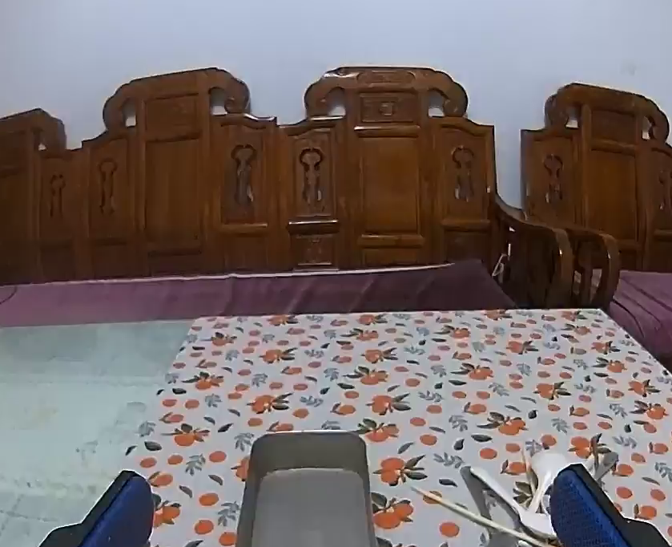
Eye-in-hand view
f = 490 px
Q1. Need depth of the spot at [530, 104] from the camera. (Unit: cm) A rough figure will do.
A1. 155 centimeters

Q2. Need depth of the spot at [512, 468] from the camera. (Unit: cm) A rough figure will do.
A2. 52 centimeters

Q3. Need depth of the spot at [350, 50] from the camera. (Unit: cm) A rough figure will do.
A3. 152 centimeters

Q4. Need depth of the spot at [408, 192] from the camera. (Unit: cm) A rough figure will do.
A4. 156 centimeters

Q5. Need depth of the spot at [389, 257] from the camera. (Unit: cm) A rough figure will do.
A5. 158 centimeters

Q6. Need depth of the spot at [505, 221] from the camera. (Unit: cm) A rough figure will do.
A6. 139 centimeters

